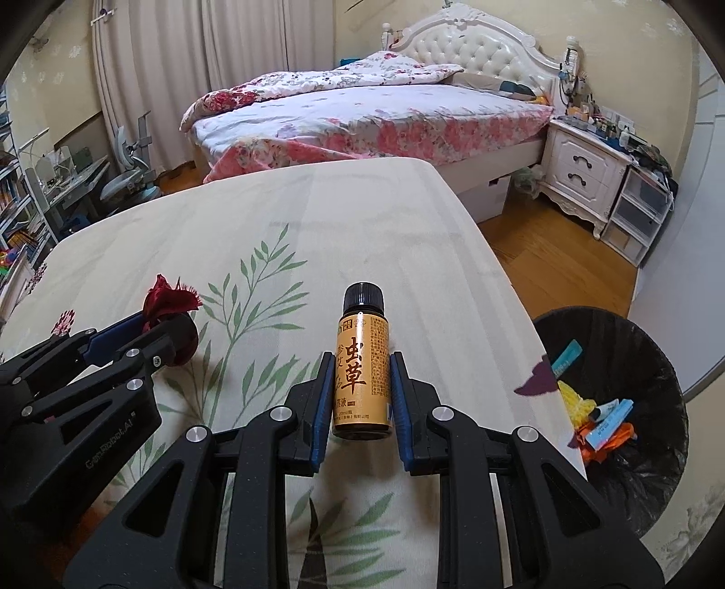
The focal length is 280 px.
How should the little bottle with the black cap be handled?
Grip gently and keep it upright.

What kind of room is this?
It looks like a bedroom with a wooden floor.

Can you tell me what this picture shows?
Robot grippers reach over a table in a bedroom, with one holding a small bottle with a black cap and another holding something dark red, while a bed and a bin stand nearby.

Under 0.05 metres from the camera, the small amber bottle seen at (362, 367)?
no

